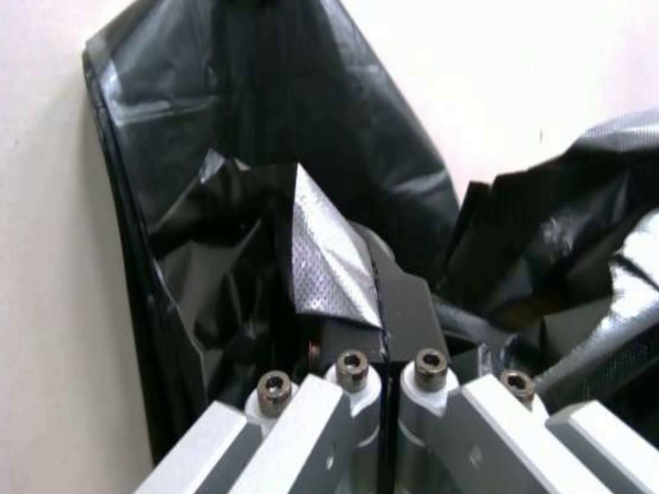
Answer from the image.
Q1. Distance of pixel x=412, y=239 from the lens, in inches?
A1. It's roughly 14.2 in from the lens.

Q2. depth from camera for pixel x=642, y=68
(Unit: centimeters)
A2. Somewhere near 63.4 cm.

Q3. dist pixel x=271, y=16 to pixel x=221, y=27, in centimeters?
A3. Roughly 4.2 cm in a straight line.

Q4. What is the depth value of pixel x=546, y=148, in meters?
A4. That's 0.538 m.

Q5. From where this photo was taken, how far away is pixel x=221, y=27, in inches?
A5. 11.5 in.

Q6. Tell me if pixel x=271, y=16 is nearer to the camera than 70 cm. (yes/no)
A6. yes

